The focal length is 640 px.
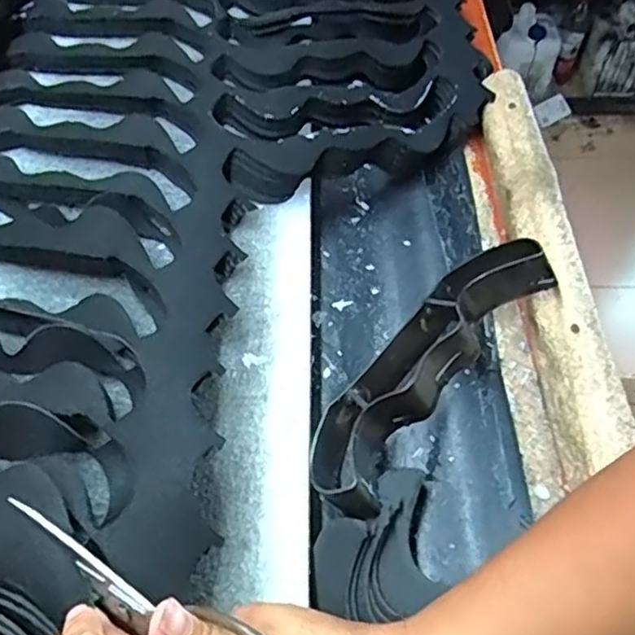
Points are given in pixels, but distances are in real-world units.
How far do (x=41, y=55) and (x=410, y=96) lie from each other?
1.153 feet

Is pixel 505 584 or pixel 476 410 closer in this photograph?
pixel 505 584

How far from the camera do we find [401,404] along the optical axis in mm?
428

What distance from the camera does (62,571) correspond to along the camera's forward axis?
12.80 inches

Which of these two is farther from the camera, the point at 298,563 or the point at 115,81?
the point at 115,81

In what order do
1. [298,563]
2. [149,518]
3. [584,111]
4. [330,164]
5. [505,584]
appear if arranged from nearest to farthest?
1. [505,584]
2. [149,518]
3. [298,563]
4. [330,164]
5. [584,111]

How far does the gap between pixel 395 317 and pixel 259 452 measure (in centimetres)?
16.2

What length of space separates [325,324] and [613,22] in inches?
69.51

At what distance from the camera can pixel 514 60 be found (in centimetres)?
186.5

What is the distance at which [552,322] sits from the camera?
460 mm

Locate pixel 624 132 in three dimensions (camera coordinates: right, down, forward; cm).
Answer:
(94.2, -56.7, 195.8)

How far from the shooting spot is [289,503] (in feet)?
1.33

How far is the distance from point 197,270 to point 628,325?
5.122 feet

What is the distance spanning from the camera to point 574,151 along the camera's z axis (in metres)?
2.00

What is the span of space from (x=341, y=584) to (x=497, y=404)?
0.16 meters

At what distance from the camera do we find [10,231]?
1.569 ft

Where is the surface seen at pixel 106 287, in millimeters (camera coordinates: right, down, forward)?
(-161, -23, 492)

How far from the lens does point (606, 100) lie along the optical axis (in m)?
1.98

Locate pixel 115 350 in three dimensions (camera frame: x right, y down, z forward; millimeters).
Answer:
(-139, 23, 443)

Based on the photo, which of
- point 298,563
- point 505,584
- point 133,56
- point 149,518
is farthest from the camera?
point 133,56

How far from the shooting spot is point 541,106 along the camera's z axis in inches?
78.85

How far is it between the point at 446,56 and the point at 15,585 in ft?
1.82

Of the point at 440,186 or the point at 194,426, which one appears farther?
the point at 440,186
